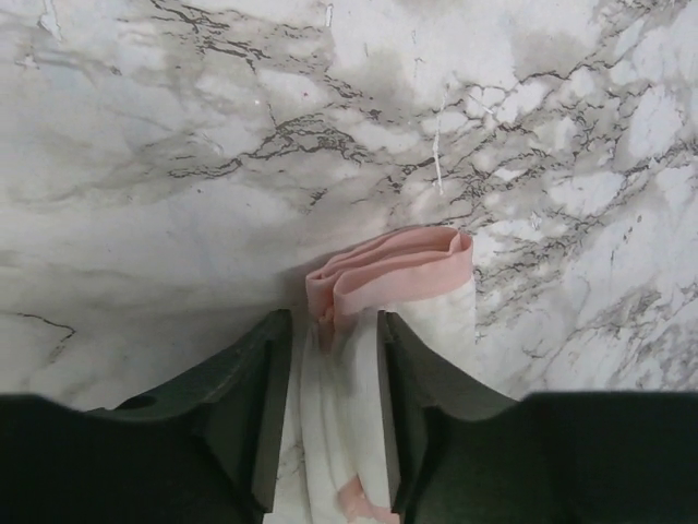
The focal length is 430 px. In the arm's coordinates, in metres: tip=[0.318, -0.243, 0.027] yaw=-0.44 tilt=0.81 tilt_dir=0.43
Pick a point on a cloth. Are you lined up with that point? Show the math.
Cloth: at (410, 272)
Going straight down, the gripper lands at: (328, 318)
Gap right in the picture ≈ 0.027 m
Gap up in the picture ≈ 0.015 m
Picture right, in the arm's axes = (cos(yaw), sin(yaw)) = (cos(-0.44), sin(-0.44)) = (0.905, -0.426)
Picture up, in the arm's axes = (-sin(yaw), cos(yaw)) = (0.426, 0.905)
Move = gap right × picture right + gap up × picture up = 0.027 × (0.905, -0.426) + 0.015 × (0.426, 0.905) = (0.031, 0.002) m
Goal = tip + move = (0.318, -0.243) + (0.031, 0.002) = (0.349, -0.241) m
Distance to move = √(0.031² + 0.002²) = 0.031 m
Lined up (within 0.02 m)? 0.031 ≥ 0.02, so no
